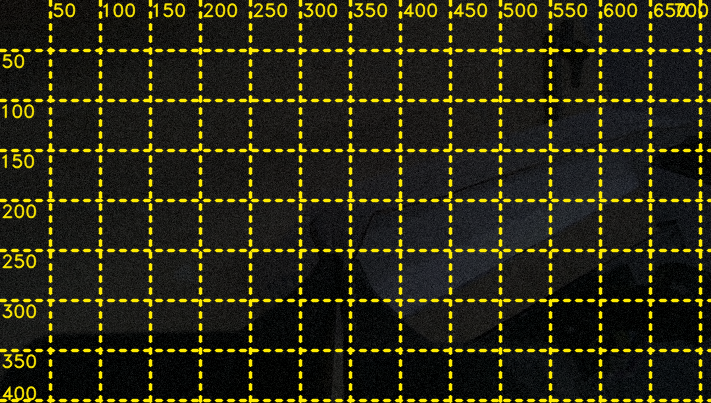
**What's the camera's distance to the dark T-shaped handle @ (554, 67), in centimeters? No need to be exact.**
approximately 58 centimetres

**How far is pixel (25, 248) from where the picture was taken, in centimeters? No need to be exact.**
approximately 28 centimetres

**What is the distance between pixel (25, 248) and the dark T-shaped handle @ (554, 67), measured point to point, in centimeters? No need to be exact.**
approximately 70 centimetres

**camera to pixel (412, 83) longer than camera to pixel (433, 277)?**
yes

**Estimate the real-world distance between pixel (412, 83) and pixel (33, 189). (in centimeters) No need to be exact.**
approximately 41 centimetres

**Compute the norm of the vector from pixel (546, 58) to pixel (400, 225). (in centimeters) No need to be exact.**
approximately 58 centimetres

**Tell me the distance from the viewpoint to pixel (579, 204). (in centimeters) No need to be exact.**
approximately 24 centimetres

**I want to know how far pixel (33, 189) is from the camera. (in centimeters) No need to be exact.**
approximately 29 centimetres

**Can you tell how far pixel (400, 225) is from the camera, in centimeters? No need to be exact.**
approximately 18 centimetres

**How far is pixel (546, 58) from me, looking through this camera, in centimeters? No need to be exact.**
approximately 60 centimetres

